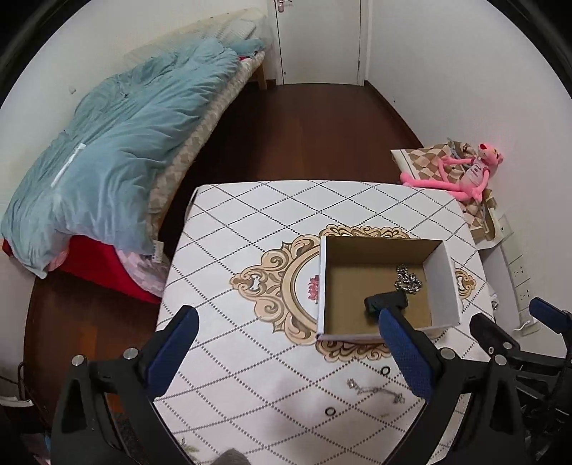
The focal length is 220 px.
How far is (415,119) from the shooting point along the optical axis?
1.085 m

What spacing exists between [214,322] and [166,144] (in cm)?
44.6

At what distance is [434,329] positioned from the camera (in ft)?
0.696

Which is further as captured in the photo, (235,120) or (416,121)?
(235,120)

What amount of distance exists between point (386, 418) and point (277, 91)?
2352 mm

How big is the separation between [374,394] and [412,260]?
0.204m

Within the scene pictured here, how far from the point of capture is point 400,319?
90 millimetres

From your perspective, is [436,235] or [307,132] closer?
[436,235]

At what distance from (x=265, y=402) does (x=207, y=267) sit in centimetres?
22.2

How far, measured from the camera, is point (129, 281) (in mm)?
461

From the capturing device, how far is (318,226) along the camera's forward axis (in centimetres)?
36.2

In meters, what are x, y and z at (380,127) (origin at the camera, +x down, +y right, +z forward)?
(-0.833, 0.679, 1.326)

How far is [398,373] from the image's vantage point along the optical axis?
0.755ft

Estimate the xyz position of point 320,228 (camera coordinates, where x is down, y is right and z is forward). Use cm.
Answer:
(-2.4, 5.5, 36.0)

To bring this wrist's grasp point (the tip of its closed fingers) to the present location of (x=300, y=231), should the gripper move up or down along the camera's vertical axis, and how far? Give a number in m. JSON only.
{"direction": "up", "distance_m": 0.054}

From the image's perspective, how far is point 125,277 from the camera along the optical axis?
0.452 m

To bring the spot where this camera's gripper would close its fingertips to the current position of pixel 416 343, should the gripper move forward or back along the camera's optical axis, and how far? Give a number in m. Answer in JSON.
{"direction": "back", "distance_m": 0.058}

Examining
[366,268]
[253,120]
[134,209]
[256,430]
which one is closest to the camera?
[256,430]

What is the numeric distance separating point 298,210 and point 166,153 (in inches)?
14.95

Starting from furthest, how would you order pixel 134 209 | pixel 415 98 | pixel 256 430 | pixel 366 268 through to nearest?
1. pixel 415 98
2. pixel 134 209
3. pixel 366 268
4. pixel 256 430

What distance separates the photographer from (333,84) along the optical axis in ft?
6.082

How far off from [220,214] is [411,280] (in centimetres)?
34.6

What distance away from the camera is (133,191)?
1.128ft

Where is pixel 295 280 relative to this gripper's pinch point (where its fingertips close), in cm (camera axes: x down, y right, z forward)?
(1.9, 1.3, 18.6)

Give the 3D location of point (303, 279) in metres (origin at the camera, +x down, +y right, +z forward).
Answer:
(0.053, 0.024, 0.316)

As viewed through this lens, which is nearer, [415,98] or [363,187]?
[363,187]

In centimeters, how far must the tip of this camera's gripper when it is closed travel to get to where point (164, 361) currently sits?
8.0
